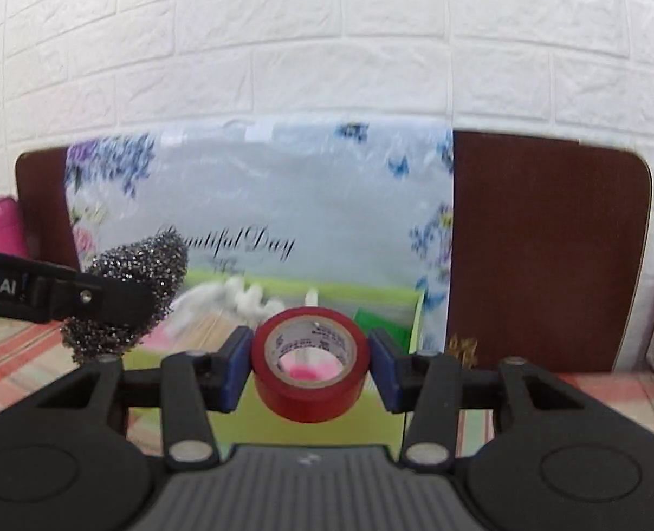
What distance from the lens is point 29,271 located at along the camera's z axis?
91mm

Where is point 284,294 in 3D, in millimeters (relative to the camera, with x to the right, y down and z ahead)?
(-44, 30, 415)

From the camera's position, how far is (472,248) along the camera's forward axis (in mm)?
360

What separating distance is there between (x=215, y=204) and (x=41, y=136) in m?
0.344

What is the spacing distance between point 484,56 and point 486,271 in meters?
0.204

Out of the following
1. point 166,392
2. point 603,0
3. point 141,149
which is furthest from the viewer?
point 141,149

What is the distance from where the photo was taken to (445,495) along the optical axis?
0.050 m

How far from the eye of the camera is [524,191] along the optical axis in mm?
330

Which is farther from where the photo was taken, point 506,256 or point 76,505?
point 506,256

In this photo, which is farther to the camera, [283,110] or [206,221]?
[206,221]

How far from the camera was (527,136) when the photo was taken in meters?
0.316

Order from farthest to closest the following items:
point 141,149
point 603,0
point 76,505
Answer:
point 141,149, point 603,0, point 76,505

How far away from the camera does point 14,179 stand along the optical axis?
0.522 metres

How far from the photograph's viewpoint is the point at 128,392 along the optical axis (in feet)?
0.266

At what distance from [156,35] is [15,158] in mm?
356

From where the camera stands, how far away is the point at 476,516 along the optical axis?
45 mm

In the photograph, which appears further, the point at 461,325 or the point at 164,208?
the point at 164,208

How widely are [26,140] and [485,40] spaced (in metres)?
0.652

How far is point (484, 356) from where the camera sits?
0.392 m

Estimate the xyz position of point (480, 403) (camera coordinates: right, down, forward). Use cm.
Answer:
(3.7, 3.4, 8.9)

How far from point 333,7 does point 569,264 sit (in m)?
0.338

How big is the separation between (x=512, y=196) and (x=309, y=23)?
0.255 m

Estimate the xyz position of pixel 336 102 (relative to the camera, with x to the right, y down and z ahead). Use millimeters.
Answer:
(10, -157, 368)
